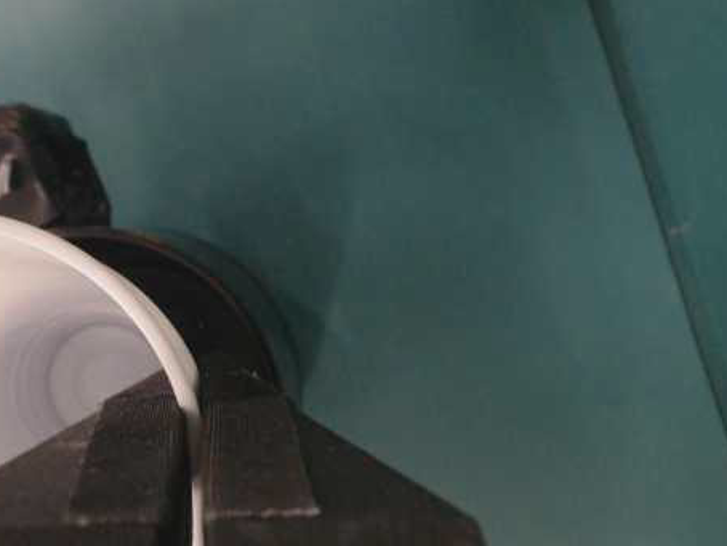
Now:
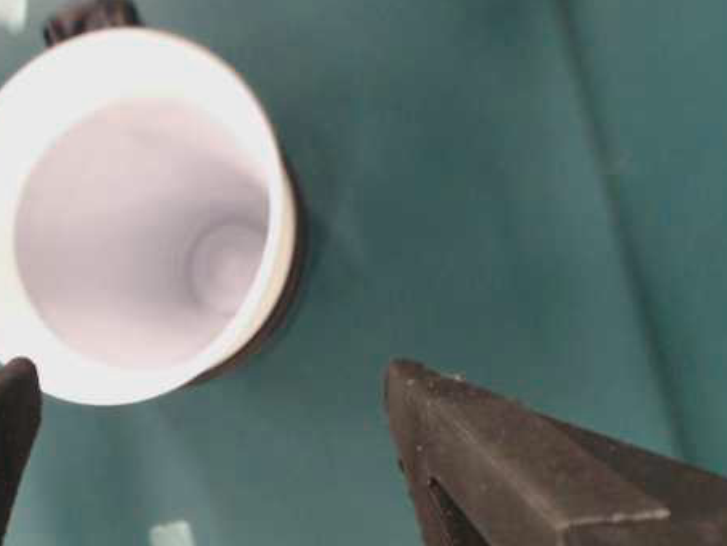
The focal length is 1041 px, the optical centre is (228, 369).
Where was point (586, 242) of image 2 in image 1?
[709, 315]
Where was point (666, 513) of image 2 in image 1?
on the gripper
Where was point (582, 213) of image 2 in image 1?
[701, 277]
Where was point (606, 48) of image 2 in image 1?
out of view
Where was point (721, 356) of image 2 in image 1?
out of view
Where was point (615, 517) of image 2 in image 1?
on the gripper
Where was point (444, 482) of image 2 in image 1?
on the gripper
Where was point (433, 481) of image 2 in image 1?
on the gripper
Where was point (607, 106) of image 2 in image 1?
out of view
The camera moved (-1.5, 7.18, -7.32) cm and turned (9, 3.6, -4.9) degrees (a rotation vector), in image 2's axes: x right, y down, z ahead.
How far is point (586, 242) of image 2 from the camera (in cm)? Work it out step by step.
Same point in image 1: (709, 315)
Lens distortion: small
With the camera's turn undone = (709, 315) rotated by (-9, -3.6, 4.9) degrees = (631, 516)
Parallax in y = 516 - 242 = 274 px
Pixels from centre = 516 - 369 = 147 px
Depth = (focal length · move down - pixels from centre · move ahead) / parallax = (1041 · 7.18 - 147 · (-7.32)) / 274 = (7474.38 - (-1076.04)) / 274 = 8550.42 / 274 = 31.2 cm
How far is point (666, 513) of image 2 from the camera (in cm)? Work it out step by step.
Same point in image 1: it moves with the camera, so can't triangulate
Depth ≈ 9.0 cm
